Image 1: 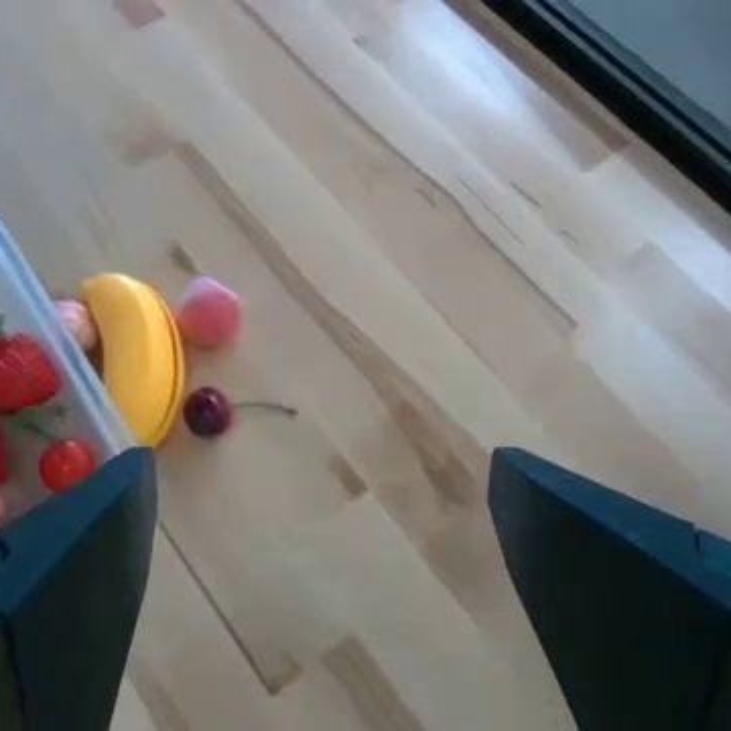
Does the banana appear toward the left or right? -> left
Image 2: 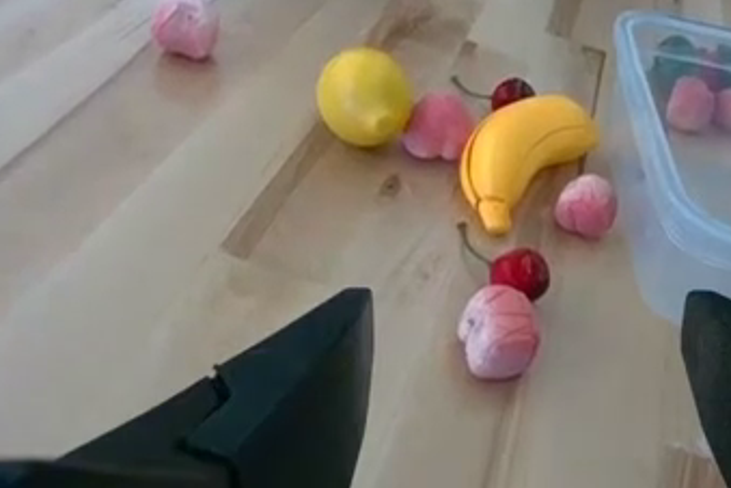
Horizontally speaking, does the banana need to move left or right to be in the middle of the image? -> left
